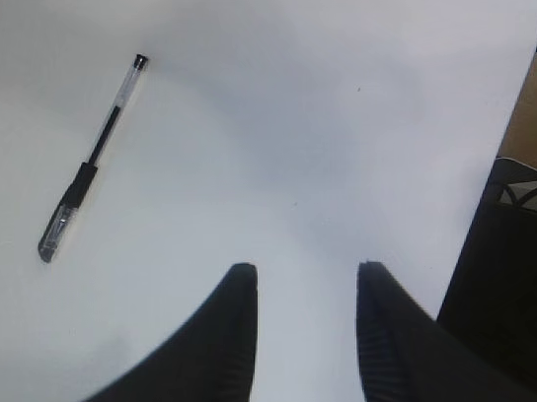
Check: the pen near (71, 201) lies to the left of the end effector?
Yes.
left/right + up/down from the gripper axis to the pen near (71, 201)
Move 152 mm to the left and 61 mm down.
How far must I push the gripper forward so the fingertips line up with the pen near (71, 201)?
Roughly 189 mm ahead of the tips.
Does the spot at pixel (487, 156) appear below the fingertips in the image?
No.
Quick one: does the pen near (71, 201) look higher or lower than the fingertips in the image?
The pen near (71, 201) is higher in the image.
